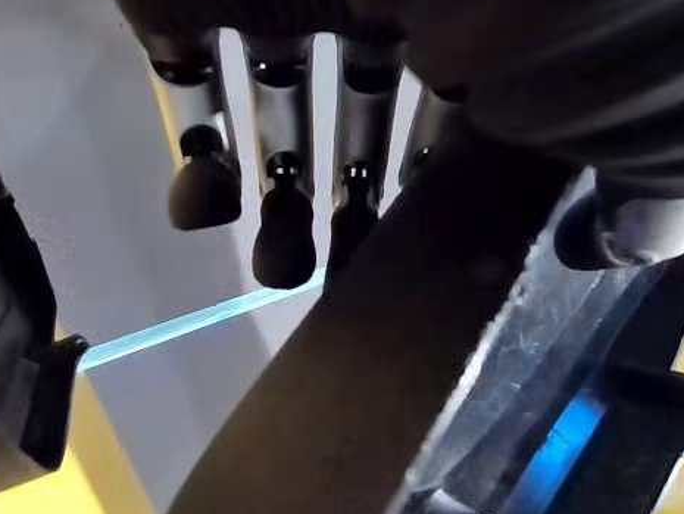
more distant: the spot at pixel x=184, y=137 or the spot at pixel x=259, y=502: spot at pixel x=184, y=137
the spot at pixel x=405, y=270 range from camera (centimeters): 8.2
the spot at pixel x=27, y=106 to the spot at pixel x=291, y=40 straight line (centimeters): 78.0
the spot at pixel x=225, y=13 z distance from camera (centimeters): 7.3
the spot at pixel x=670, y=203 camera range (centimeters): 7.0
